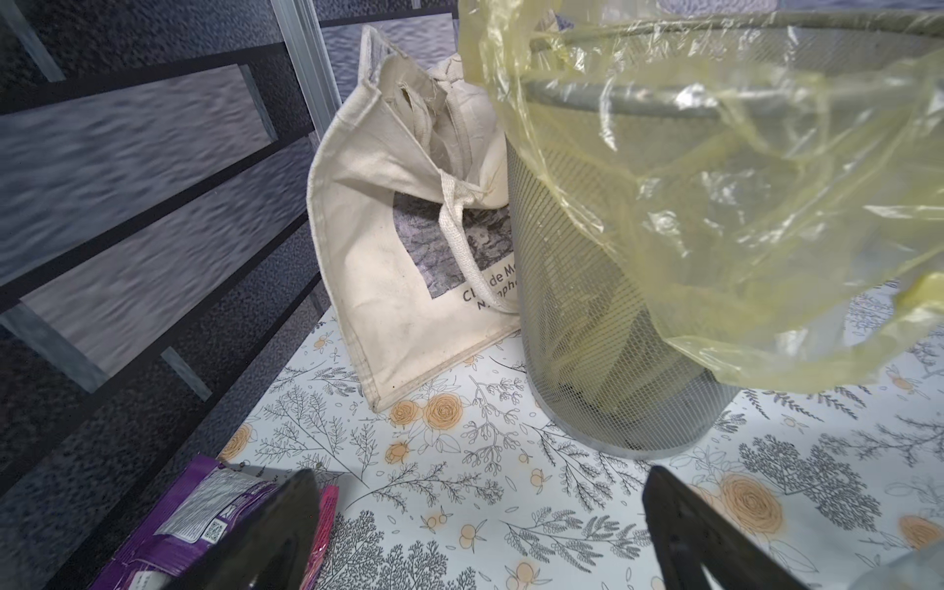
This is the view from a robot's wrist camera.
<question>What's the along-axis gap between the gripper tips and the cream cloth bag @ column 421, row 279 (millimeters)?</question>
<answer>234</answer>
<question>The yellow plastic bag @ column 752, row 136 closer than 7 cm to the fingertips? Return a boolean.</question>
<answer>False</answer>
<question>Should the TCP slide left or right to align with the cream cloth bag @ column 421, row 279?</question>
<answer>left</answer>
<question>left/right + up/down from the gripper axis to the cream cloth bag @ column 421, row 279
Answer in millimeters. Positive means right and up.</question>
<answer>[-55, -48]</answer>
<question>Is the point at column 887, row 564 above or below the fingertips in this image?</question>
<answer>Below</answer>
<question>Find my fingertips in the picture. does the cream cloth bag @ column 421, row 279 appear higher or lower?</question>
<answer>Higher</answer>
